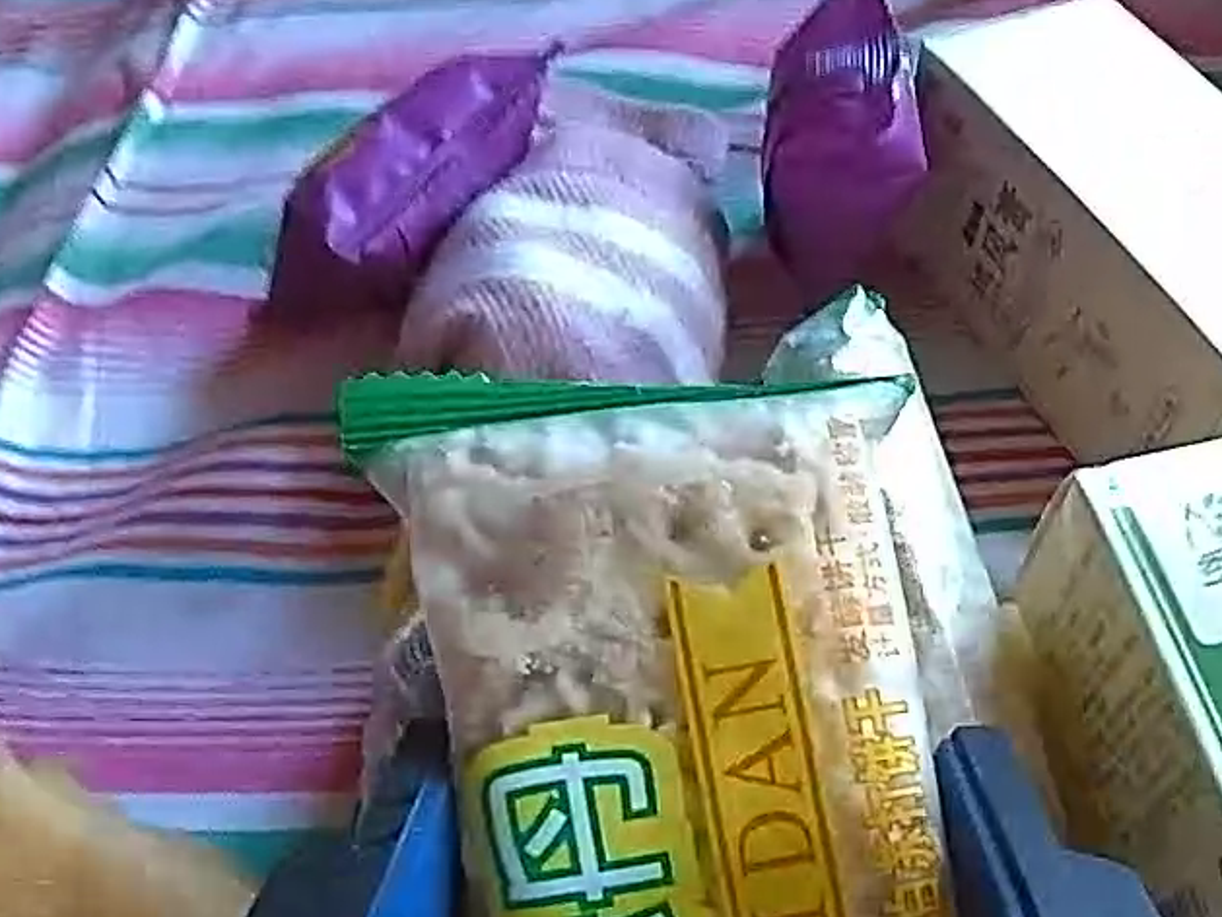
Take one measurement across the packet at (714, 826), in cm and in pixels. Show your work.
True size: about 4.4 cm
Edges: (468, 876), (931, 783)
Size in the image = sqrt((931 - 468)^2 + (876 - 783)^2) = 472 px
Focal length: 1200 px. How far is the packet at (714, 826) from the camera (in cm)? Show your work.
Depth = focal length * true size / size in the image = 1200 * 4.4 / 472 = 11.2 cm
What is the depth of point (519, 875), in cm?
10.4
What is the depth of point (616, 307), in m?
0.194
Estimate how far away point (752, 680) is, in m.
0.110
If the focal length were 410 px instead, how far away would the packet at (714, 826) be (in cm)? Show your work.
Depth = focal length * true size / size in the image = 410 * 4.4 / 472 = 3.8 cm
